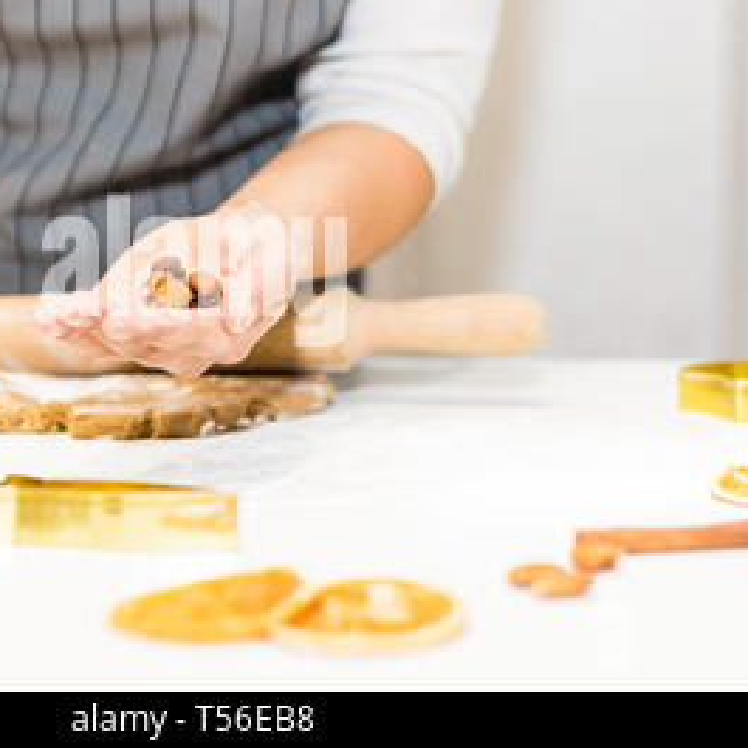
Checking the cinnamon stick against the rolled dough, the farther from the camera turns out to be the rolled dough.
In this image, the depth of the dried orange slice at column 368, row 616 is roughly 0.69 m.
Measured end to end, the dried orange slice at column 368, row 616 is approximately 0.07 m.
The distance separating the rolled dough at column 122, row 402 and the cinnamon stick at column 709, row 534 is roughly 0.35 m.
The actual distance between the dried orange slice at column 368, row 616 and the star-shaped cookie cutter at column 108, row 515 is close to 0.12 m.
